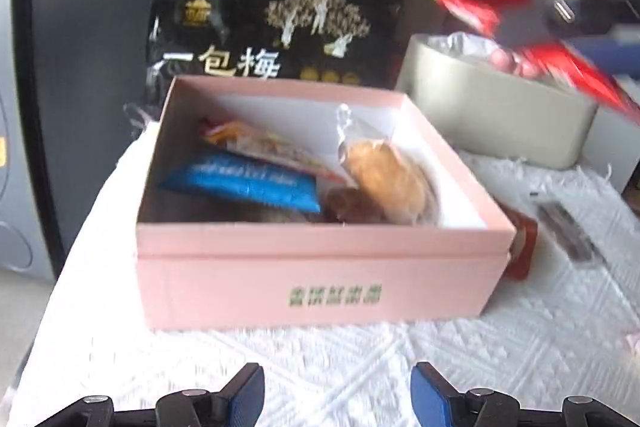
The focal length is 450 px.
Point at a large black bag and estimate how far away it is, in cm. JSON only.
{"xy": [274, 29], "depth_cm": 37.6}
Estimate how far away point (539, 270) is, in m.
0.328
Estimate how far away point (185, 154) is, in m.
0.259
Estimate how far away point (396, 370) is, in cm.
23.3
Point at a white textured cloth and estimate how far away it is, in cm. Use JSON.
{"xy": [335, 408], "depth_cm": 20.9}
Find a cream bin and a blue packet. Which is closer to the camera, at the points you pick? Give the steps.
Cream bin: pixel (503, 107), depth ≈ 43.0 cm
Blue packet: pixel (244, 182), depth ≈ 24.2 cm
Comparison: 24.2 < 43.0
Closer: blue packet
